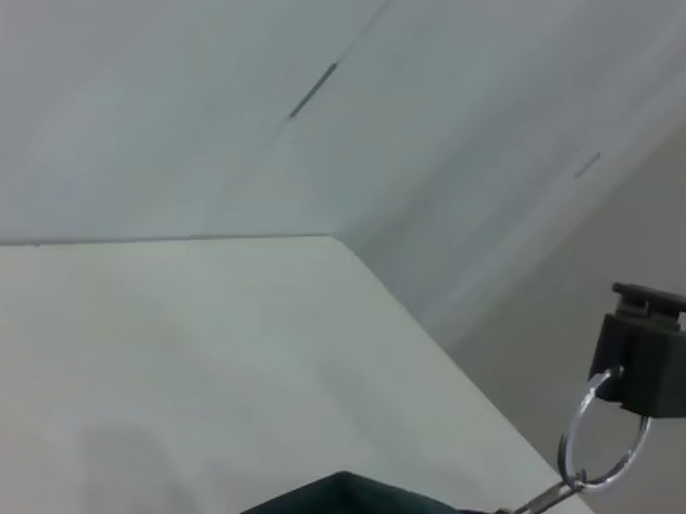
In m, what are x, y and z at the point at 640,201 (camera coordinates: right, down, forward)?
(0.409, -0.076, 1.473)

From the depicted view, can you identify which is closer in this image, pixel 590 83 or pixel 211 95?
pixel 211 95

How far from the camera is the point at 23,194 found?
47.8 cm

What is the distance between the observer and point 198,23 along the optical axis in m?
0.459

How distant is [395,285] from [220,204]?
454mm

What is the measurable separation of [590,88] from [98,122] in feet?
1.998

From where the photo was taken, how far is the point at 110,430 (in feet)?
1.487

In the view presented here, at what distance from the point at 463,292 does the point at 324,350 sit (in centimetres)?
67.6

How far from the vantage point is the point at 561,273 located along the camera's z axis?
1519 millimetres

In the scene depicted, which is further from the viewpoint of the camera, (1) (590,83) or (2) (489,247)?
(2) (489,247)

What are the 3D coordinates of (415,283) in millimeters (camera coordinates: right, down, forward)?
(78, 29, 1122)

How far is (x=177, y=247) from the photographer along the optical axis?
0.640 m

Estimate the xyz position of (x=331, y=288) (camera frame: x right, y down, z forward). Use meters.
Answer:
(-0.008, 0.023, 0.770)

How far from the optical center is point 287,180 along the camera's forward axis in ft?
2.198

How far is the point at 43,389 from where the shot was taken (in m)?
0.442

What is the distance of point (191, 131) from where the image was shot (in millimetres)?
534

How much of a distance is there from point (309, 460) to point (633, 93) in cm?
67.9

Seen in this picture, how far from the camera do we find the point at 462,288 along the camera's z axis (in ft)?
4.276

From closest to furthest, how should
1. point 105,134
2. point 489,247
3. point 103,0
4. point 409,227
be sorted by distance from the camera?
point 103,0
point 105,134
point 409,227
point 489,247

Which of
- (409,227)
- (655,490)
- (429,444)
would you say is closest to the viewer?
(429,444)

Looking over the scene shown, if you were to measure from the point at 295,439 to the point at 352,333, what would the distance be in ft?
0.582

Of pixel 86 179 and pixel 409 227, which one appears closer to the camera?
pixel 86 179

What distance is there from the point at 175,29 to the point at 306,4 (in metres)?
0.082
